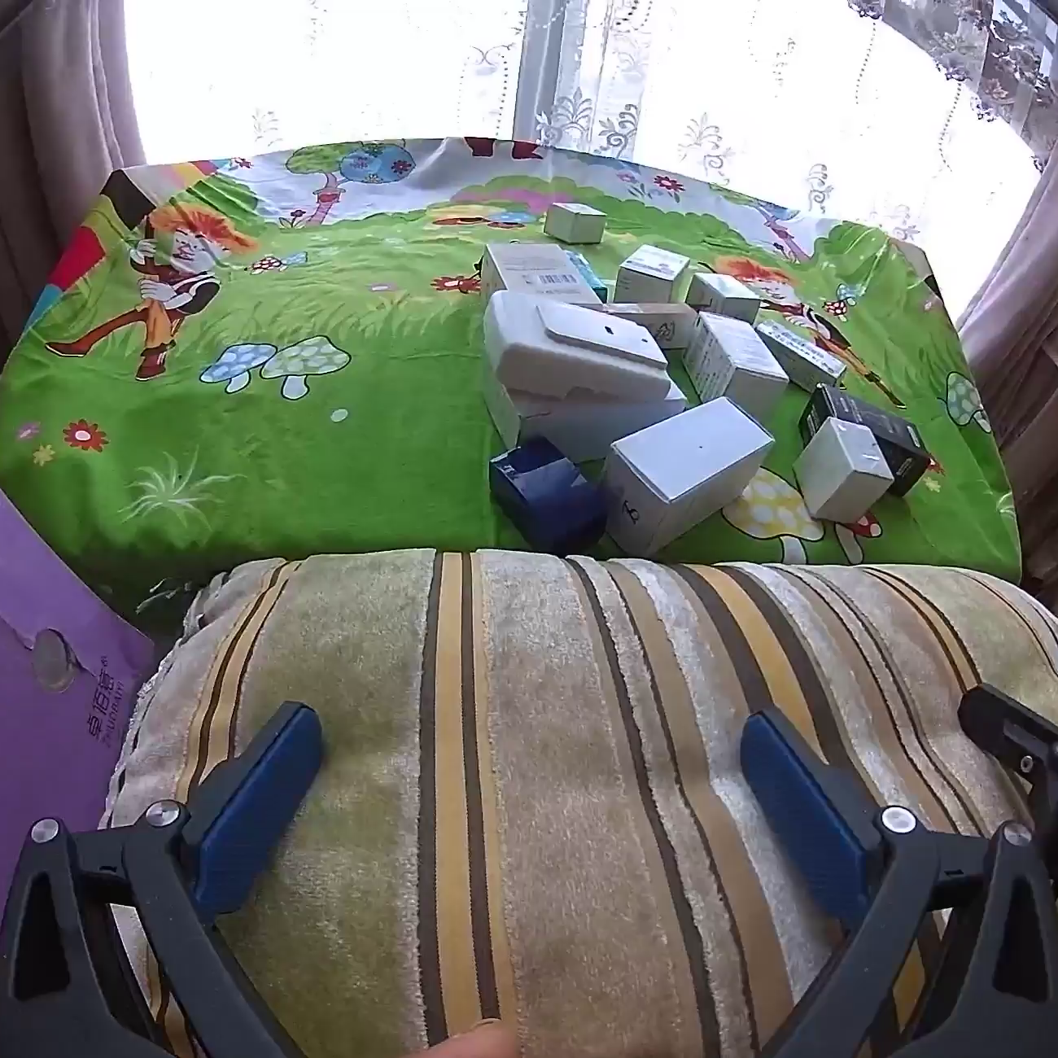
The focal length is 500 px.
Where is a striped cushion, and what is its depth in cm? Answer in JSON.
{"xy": [533, 835], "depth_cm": 8.8}
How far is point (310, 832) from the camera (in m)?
0.085
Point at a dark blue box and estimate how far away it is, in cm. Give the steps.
Position in the image: (556, 509)
Opposite edges: (512, 449), (588, 548)
Size in the image = √((588 - 512)² + (548 - 449)²) = 125 px
Actual size ≈ 5.4 cm
Distance = focal length · actual size / size in the image = 500 · 5.4 / 125 = 21.6 cm
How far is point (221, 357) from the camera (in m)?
0.270
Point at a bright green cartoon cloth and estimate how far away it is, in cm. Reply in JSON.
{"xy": [244, 365], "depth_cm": 26.6}
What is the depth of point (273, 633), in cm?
12.0
